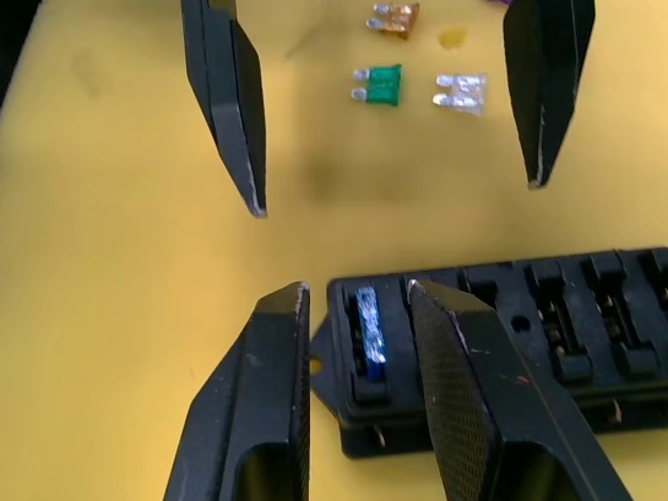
Query: Please compute the straight-line distance between the spot at pixel <245, 251> and the spot at pixel <599, 294>.
(A) 4.0 inches
(B) 1.1 inches
(C) 2.6 inches
(D) 1.7 inches
Result: A
Query: Please compute the straight-line distance between the spot at pixel <460, 319> and the spot at pixel <212, 5>.
(A) 2.1 inches
(B) 4.0 inches
Result: B
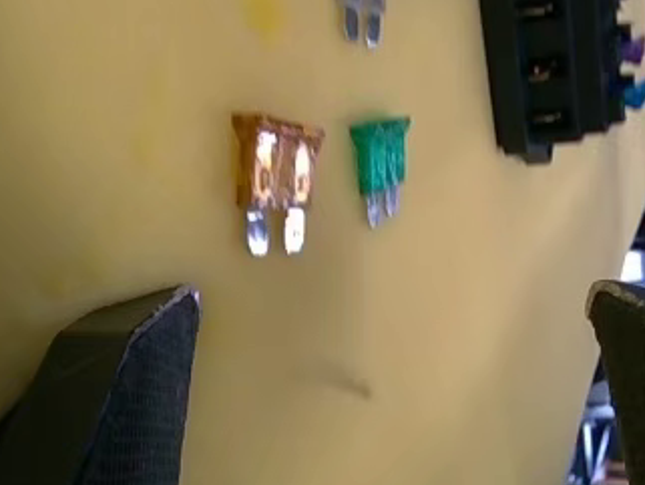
Query: Please compute the straight-line distance between the spot at pixel <27, 236> and the spot at pixel <135, 403>. I need it in inches.
Result: 0.8 inches
Query: Please compute the straight-line distance between the spot at pixel <533, 33> and the spot at pixel <201, 157>.
(A) 3.7 inches
(B) 5.4 inches
Result: B
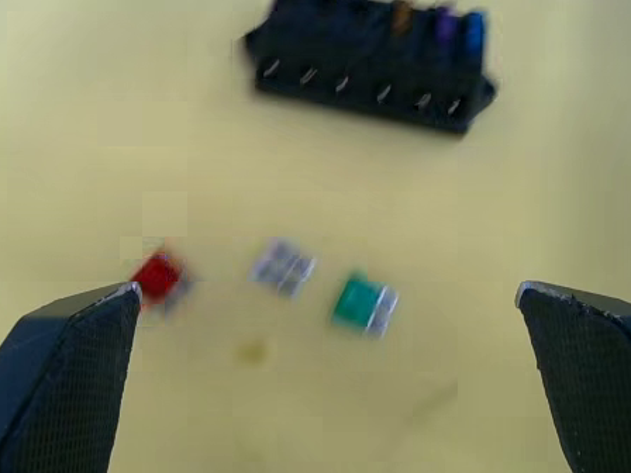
Query: Please compute the straight-line distance between the spot at pixel <271, 65> and the spot at pixel <231, 359>.
(A) 1.7 inches
(B) 2.3 inches
(C) 4.7 inches
(D) 3.3 inches
Result: C
Query: Please compute the straight-line distance between the spot at pixel <596, 400> and the spot at pixel <266, 21>.
(A) 16.4 inches
(B) 7.7 inches
Result: B
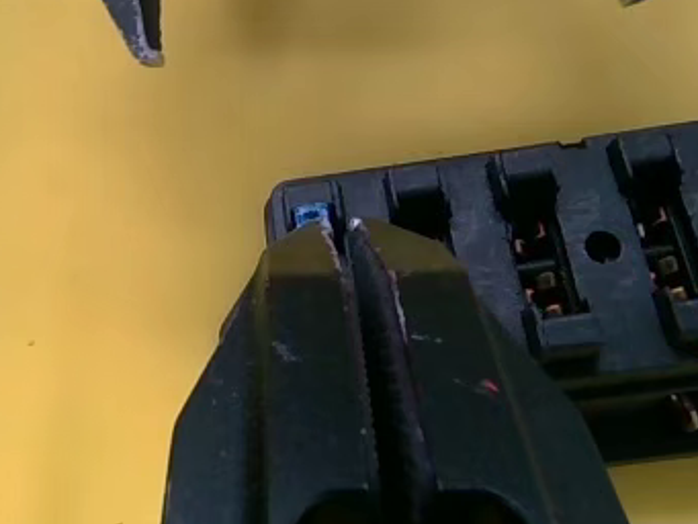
Query: Please compute the straight-line distance between the spot at pixel <359, 396> and the spot at pixel <631, 273>.
(A) 3.4 inches
(B) 7.1 inches
(C) 4.9 inches
(D) 2.4 inches
Result: D
Query: Please compute the straight-line distance between the spot at pixel <9, 258> and the spot at pixel <349, 367>.
(A) 2.1 inches
(B) 3.4 inches
Result: B
